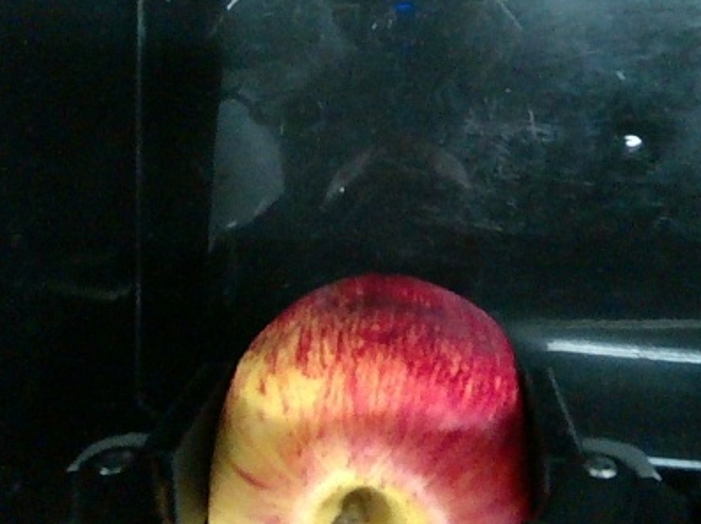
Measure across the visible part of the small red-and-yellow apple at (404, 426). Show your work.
Real span: about 5.9 cm
Edge pixels: (219, 426), (523, 426)
Apparent span = 523 - 219 = 304 px
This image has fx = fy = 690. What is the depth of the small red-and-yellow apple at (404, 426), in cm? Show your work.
Depth = focal length * real span / apparent span = 690 * 5.9 / 304 = 13.4 cm
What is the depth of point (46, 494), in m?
0.11
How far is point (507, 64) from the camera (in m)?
0.20
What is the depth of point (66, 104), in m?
0.17
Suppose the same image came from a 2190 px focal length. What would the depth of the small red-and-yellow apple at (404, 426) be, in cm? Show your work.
Depth = focal length * real span / apparent span = 2190 * 5.9 / 304 = 42.5 cm
